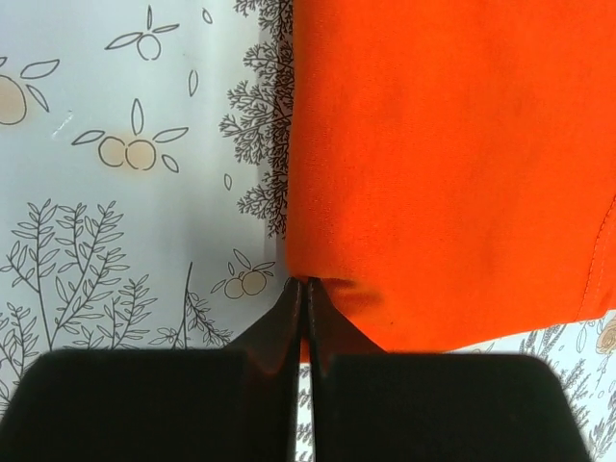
* **lens-to-point (138, 127) distance:** 11.5 cm.
* **point (246, 57)/point (488, 225) farther from lens:** Point (488, 225).
* **distance camera to point (80, 158):** 11.3 cm.
* **sensor-to-point (315, 121) distance:** 12.3 cm.
* **depth reading for point (506, 226):** 17.0 cm.
* **lens-to-point (20, 277) distance:** 11.7 cm.
* **point (246, 57) / point (315, 121) distance:** 3.0 cm.
* **point (80, 158) to point (138, 127) straight line:** 1.9 cm.
